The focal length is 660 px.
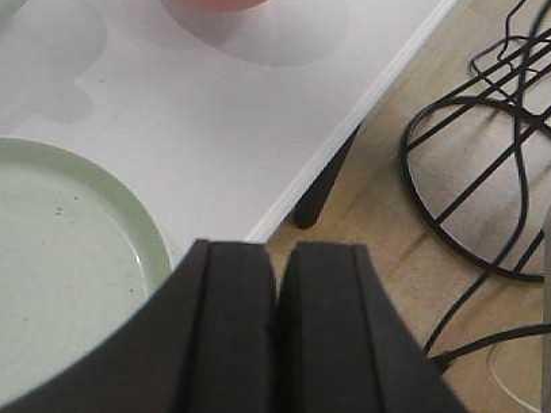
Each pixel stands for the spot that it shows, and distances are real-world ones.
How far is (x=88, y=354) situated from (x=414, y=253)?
1.324m

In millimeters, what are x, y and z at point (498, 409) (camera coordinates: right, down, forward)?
(401, 361, 1241)

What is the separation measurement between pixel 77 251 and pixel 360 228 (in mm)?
1055

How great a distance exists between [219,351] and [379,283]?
0.093 feet

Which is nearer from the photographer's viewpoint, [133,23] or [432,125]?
[133,23]

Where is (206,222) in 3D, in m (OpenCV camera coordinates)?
(-0.040, 0.009, 0.389)

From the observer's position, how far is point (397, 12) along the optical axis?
0.529m

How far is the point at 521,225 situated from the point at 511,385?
14.17 inches

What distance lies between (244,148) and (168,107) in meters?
0.056

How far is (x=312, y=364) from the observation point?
0.082 m

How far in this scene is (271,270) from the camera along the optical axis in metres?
0.106

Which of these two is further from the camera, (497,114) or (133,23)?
(497,114)

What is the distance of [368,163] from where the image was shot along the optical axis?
146.6 centimetres

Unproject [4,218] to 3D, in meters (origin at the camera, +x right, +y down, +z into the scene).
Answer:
(-0.142, 0.006, 0.355)

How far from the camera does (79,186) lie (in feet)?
1.216

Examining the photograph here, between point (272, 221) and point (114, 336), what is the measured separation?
31.6 centimetres

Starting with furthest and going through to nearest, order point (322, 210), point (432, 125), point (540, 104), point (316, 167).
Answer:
point (540, 104), point (432, 125), point (322, 210), point (316, 167)

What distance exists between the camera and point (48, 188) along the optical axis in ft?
1.209

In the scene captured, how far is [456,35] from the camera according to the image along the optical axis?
1756 millimetres

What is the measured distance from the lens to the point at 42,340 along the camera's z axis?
329 mm

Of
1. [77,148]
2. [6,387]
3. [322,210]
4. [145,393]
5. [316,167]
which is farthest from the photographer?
[322,210]

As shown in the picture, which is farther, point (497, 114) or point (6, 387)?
point (497, 114)

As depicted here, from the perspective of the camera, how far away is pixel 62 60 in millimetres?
426
